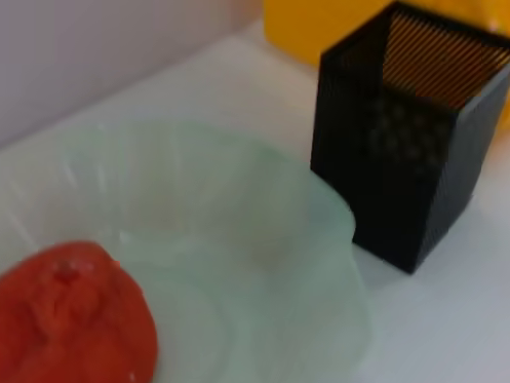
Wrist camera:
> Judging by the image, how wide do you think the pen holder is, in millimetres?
~94 mm
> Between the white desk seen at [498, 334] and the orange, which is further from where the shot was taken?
The white desk
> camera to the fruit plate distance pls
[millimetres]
~322 mm
